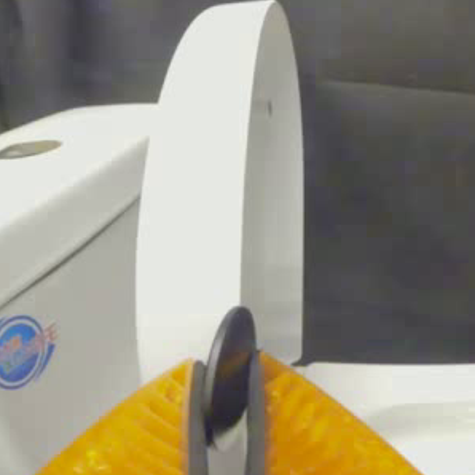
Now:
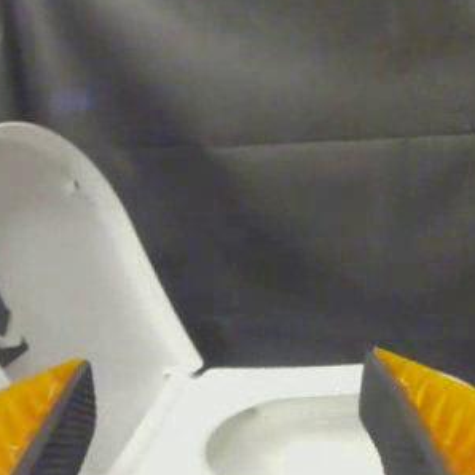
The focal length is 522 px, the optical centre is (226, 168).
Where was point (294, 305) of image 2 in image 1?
[385, 273]
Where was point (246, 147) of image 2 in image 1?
[368, 86]
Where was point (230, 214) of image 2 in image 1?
[333, 163]
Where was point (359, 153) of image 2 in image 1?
out of view
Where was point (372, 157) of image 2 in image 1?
out of view
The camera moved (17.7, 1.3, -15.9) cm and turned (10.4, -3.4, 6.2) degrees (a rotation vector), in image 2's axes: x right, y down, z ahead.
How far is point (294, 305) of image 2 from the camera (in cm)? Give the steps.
In image 1: (385, 273)
Lens distortion: too large to triangulate
Depth: about 79.4 cm
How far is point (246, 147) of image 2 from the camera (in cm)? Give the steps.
In image 1: (368, 86)
Lens distortion: too large to triangulate
Depth: about 79.2 cm
